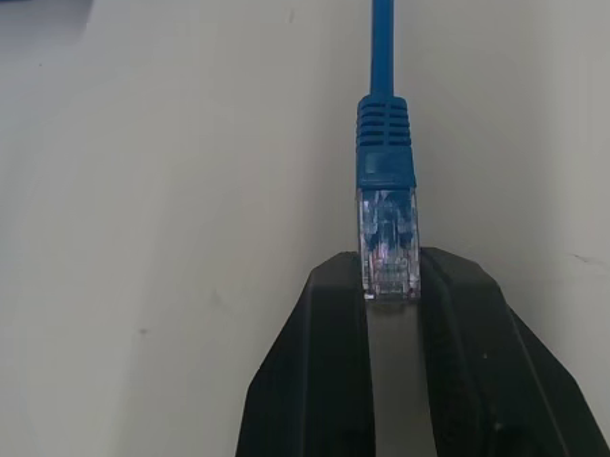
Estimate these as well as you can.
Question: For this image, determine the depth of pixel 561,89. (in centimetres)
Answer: 10.8

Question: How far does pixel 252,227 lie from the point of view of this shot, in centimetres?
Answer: 11.4

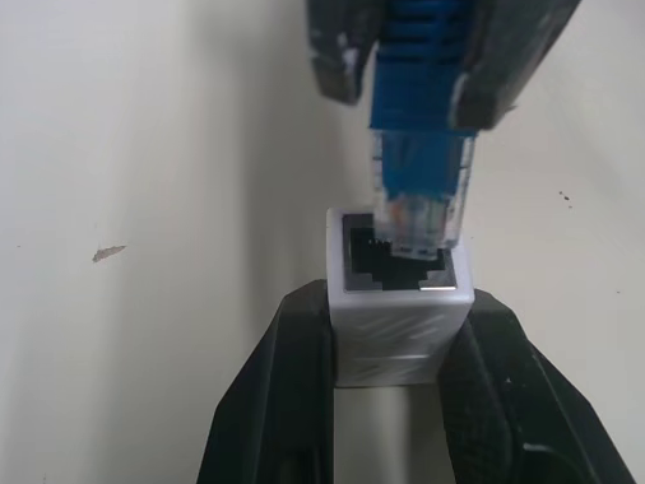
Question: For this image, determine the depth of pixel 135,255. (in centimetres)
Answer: 11.6

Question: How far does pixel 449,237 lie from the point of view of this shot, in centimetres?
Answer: 6.7

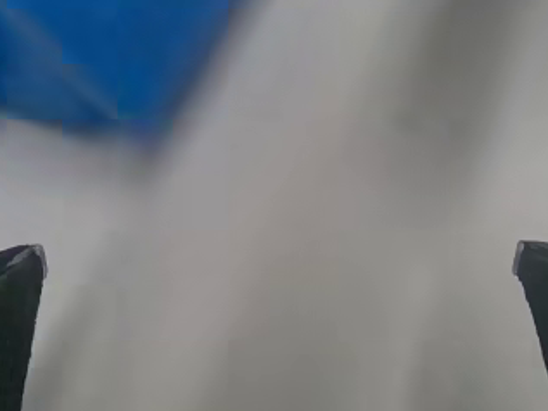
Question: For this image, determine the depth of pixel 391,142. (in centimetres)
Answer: 18.7

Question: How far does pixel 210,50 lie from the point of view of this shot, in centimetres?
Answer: 20.6

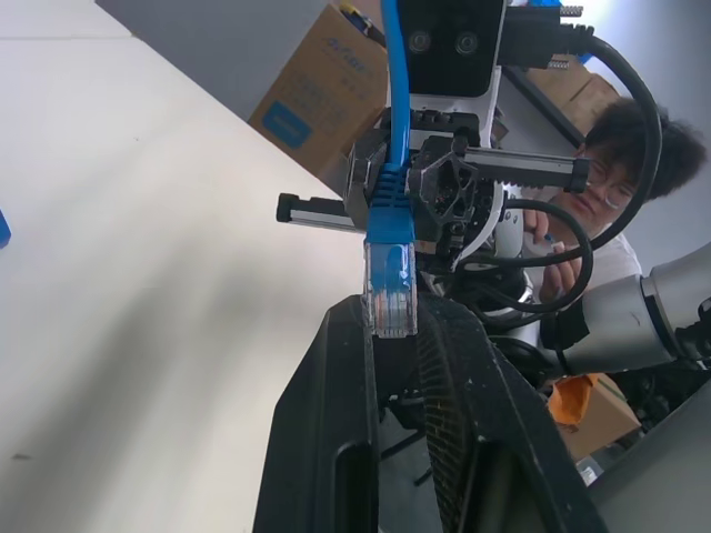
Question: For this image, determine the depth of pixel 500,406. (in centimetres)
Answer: 6.3

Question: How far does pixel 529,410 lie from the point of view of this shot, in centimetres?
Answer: 6.3

